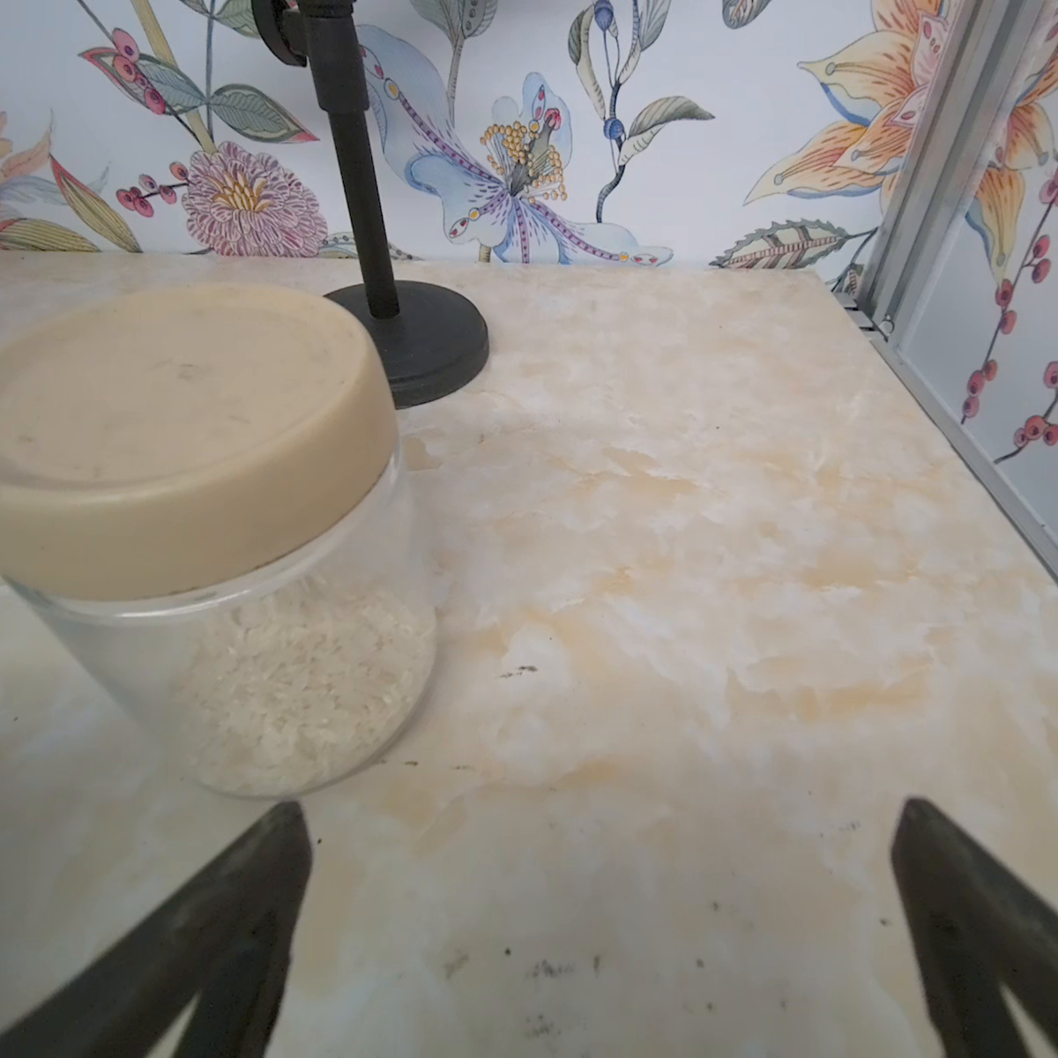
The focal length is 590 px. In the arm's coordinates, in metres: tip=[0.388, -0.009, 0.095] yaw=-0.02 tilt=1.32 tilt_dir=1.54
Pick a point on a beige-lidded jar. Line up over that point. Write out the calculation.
Beige-lidded jar: pixel (163, 457)
Going straight down, the gripper lands at: (582, 989)
Offset right in the picture ~ -0.082 m
Offset up in the picture ~ 0.046 m
Picture right, in the arm's axes = (cos(yaw), sin(yaw)) = (cos(-0.02), sin(-0.02)) = (1.000, -0.020)
Picture up, in the arm's axes = (-sin(yaw), cos(yaw)) = (0.020, 1.000)
Move = offset right * picture right + offset up * picture up = -0.082 * (1.000, -0.020) + 0.046 * (0.020, 1.000) = (-0.081, 0.048) m
New position = tip + move = (0.388, -0.009) + (-0.081, 0.048) = (0.307, 0.039) m
Distance to move = sqrt((-0.081)**2 + 0.048**2) = 0.094 m
Lined up to begin with (within 0.02 m)? 0.094 >= 0.02, so no
